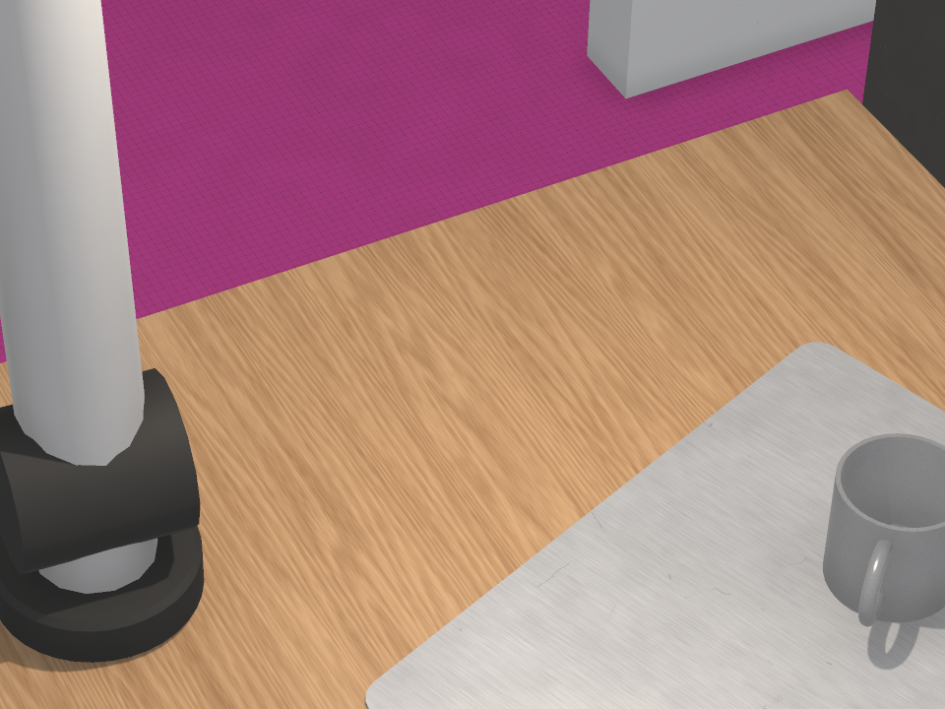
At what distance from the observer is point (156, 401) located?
1778 millimetres

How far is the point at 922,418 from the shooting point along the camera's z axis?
199.1 cm

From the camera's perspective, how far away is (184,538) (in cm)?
185.4

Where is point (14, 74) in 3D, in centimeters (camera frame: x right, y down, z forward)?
(-23.8, -14.6, 160.1)

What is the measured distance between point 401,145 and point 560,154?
6.94 inches

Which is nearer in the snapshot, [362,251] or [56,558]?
[56,558]

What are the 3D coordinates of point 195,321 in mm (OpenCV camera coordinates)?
(-185, -22, 2049)

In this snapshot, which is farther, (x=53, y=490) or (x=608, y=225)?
(x=608, y=225)

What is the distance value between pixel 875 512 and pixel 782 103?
1.603 meters

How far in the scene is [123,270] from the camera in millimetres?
1705

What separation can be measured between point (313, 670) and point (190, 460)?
153 mm

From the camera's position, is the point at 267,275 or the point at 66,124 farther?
the point at 267,275

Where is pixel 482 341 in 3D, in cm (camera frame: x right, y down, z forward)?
(0.7, -0.9, 204.0)

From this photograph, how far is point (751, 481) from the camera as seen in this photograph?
1.946 metres

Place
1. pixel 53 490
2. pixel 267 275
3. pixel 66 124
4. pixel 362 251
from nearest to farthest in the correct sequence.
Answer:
1. pixel 66 124
2. pixel 53 490
3. pixel 362 251
4. pixel 267 275

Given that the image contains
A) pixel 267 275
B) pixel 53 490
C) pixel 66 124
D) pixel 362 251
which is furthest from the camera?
pixel 267 275

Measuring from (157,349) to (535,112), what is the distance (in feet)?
4.806

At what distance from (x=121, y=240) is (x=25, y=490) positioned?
6.29 inches

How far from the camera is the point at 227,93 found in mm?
3457

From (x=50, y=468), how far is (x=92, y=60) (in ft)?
0.847

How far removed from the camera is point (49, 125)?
1.620 meters

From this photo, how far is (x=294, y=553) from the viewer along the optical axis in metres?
1.894

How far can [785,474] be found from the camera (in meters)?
1.951
